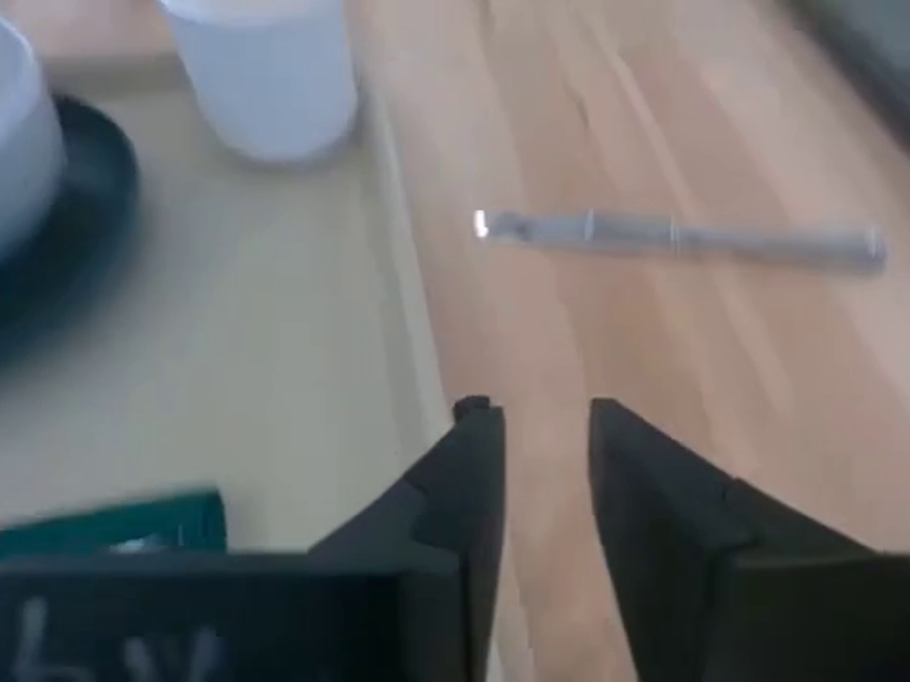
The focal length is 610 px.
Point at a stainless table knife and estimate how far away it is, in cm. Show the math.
Position in the image: (592, 230)
Edge pixels: (474, 224), (886, 252)
Span in the image = sqrt((886 - 474)^2 + (252 - 224)^2) = 413 px
Physical span: about 22.2 cm
Depth = focal length * physical span / span in the image = 610 * 22.2 / 413 = 32.8 cm
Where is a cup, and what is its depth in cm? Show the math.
Position in the image: (264, 48)
Edge pixels: (190, 81), (353, 81)
Span in the image = 353 - 190 = 163 px
Physical span: about 7.9 cm
Depth = focal length * physical span / span in the image = 610 * 7.9 / 163 = 29.6 cm
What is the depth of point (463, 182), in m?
0.34
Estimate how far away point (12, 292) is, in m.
0.27
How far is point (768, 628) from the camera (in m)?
0.05
